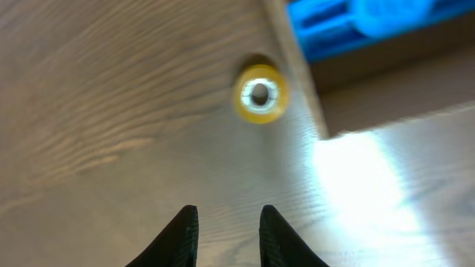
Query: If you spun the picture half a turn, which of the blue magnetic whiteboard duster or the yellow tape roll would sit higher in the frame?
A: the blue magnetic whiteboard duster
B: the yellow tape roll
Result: B: the yellow tape roll
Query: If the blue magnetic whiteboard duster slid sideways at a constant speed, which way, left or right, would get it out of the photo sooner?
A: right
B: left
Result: A: right
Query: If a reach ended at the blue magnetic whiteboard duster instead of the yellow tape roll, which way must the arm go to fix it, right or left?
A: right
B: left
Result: B: left
